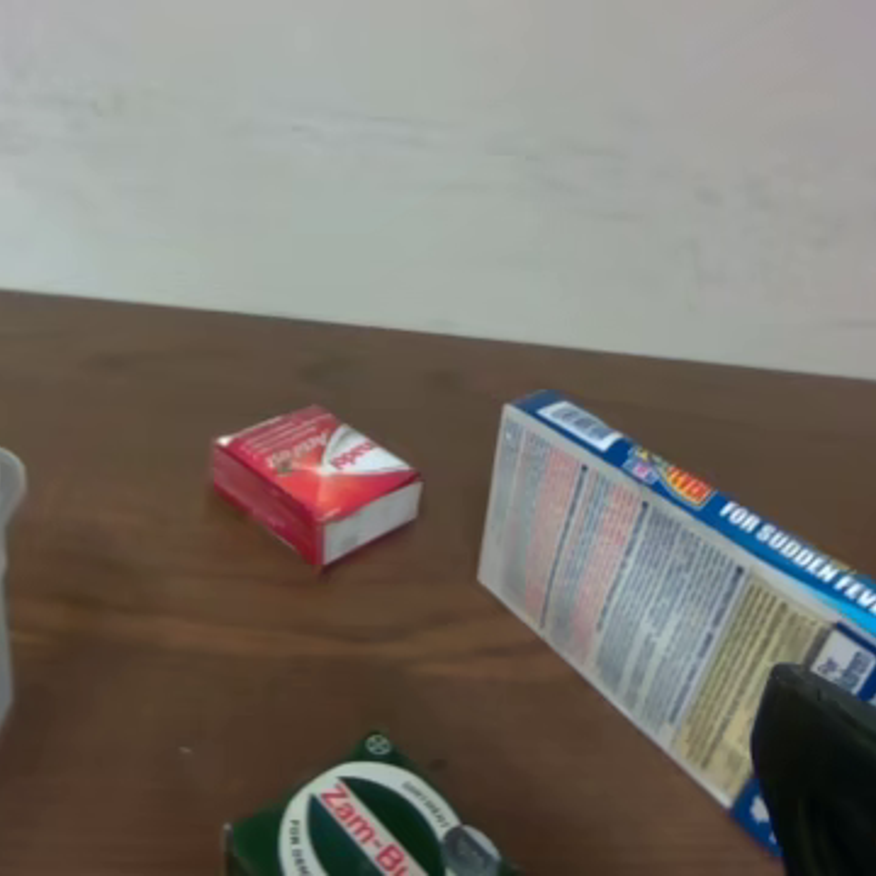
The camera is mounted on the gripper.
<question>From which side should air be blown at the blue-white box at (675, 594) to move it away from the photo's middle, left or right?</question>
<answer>left</answer>
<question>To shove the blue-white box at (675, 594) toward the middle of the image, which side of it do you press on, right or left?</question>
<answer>right</answer>
